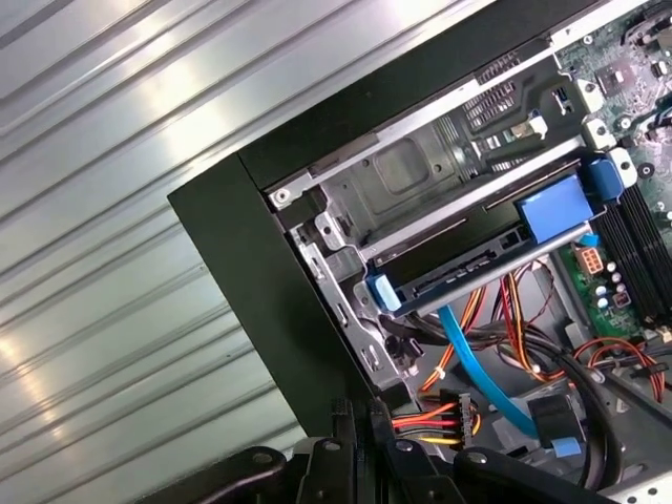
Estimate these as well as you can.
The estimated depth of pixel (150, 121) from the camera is 0.343 m.
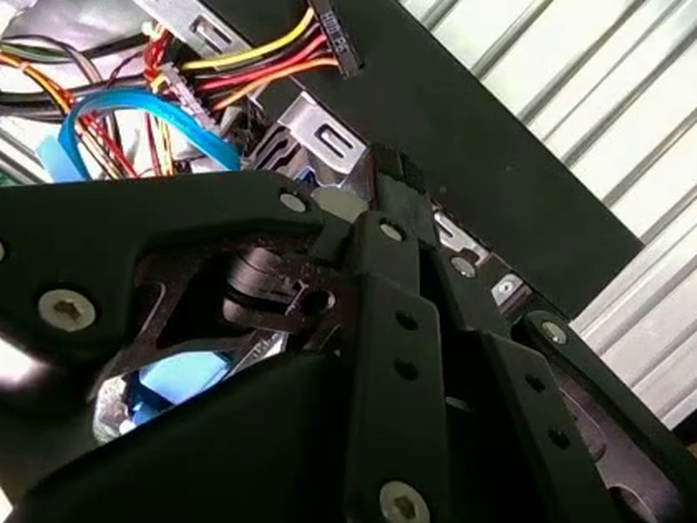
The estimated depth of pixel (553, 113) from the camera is 0.383 m.
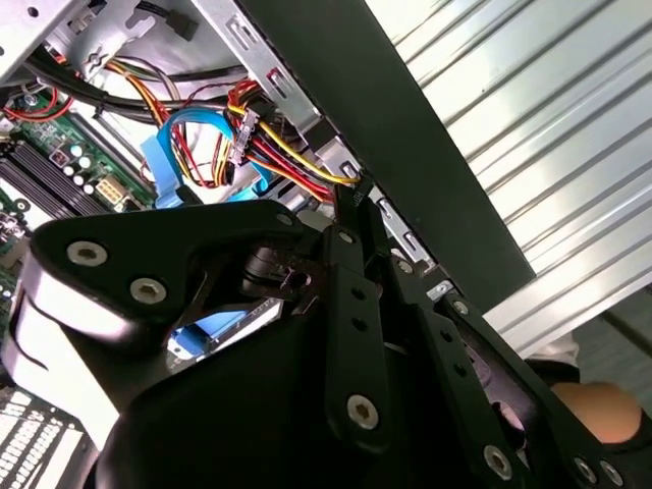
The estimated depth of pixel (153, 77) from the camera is 0.282 m.
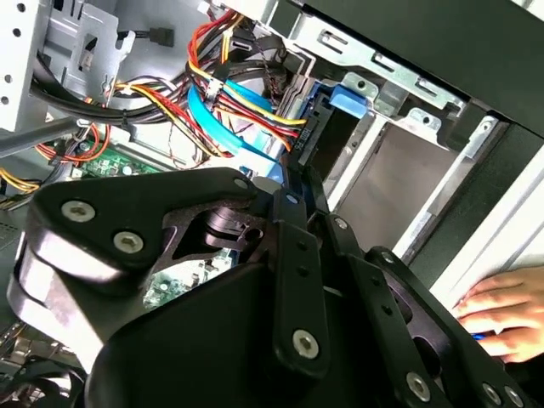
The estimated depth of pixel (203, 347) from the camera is 0.063 m.
